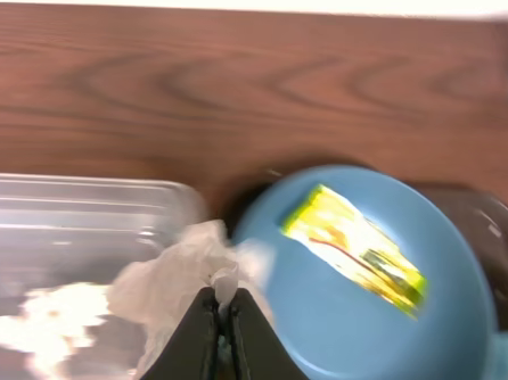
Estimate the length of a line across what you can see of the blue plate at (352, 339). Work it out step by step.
Real size ~ 16.1 cm
Edge pixels: (272, 273), (482, 273)
Apparent size = 482 - 272 = 210 px
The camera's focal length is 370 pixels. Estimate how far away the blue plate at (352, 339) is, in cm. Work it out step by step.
Depth = focal length * real size / apparent size = 370 * 16.1 / 210 = 28.4 cm
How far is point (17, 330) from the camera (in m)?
0.27
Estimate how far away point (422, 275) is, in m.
0.31
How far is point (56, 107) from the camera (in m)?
0.35
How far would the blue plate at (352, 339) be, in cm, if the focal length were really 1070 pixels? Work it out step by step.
Depth = focal length * real size / apparent size = 1070 * 16.1 / 210 = 82.0 cm
